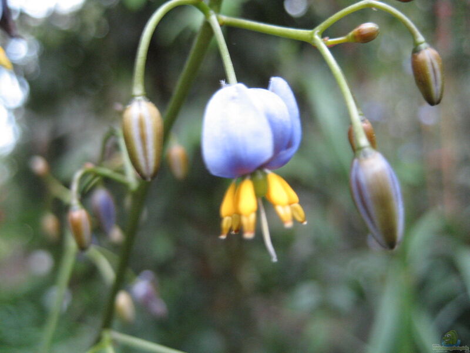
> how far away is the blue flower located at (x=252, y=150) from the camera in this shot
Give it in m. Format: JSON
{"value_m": 0.063}
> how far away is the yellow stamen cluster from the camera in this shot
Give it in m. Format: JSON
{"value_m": 0.068}
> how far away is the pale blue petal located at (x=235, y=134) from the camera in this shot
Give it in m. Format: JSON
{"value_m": 0.062}
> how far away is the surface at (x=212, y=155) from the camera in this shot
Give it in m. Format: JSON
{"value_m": 0.063}
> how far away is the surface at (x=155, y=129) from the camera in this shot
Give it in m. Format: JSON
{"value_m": 0.065}
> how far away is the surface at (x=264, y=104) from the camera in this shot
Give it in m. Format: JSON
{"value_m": 0.064}
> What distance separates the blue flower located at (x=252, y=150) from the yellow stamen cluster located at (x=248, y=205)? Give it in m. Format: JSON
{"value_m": 0.008}
